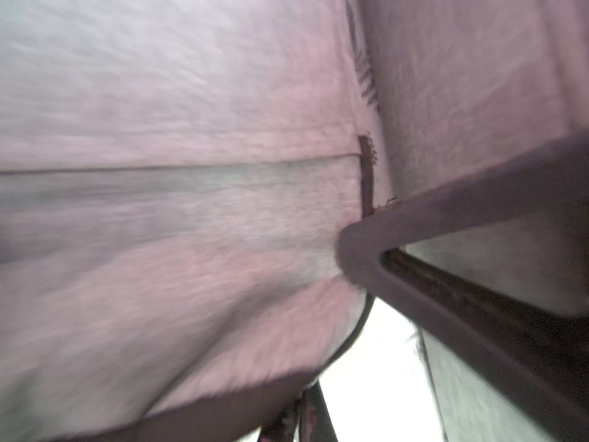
> Given 5 inches, is point (x=207, y=181) nearer the camera than that?
Yes
> Given 4 inches, is point (x=114, y=165) nearer the camera than that?
Yes
> I'm trying to figure out how much farther back point (x=372, y=335) is than point (x=24, y=100). Any idea?
It's 2.0 inches deeper.
> How far does point (x=212, y=61) lie from the point of view of this shot?
Looks like 2.8 inches.
> I'm wondering how far point (x=394, y=232) is from point (x=207, y=181).
About 2.2 inches apart.
